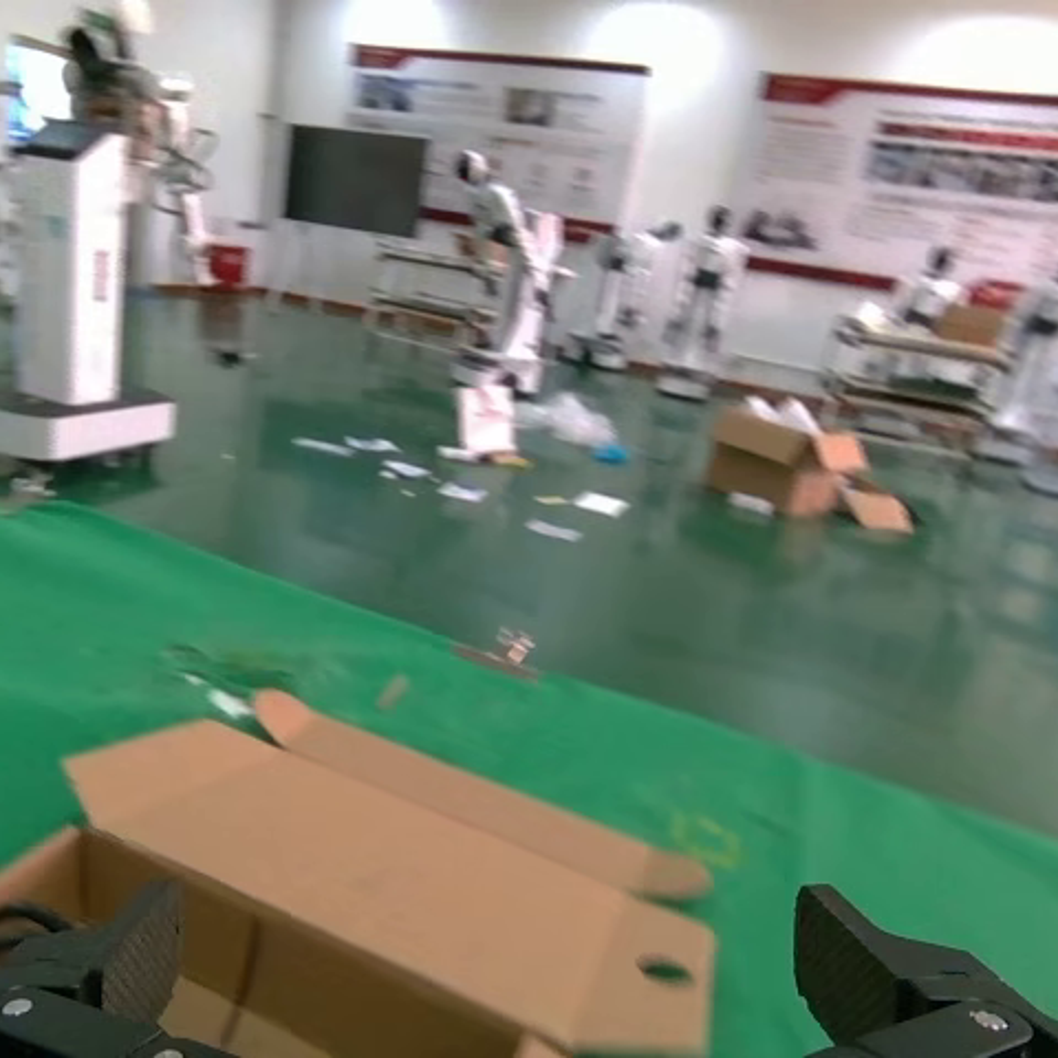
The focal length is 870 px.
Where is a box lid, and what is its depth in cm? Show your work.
Location: (435, 898)
Edges: (86, 754), (709, 1018)
Size in pixels = √((709 - 86)² + (1018 - 754)²) = 677 px
Actual size ≈ 32.4 cm
Depth = focal length · actual size / size in pixels = 870 · 32.4 / 677 = 41.6 cm
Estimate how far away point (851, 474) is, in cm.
449.5
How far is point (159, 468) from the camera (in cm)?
331.0
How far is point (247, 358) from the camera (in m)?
5.320
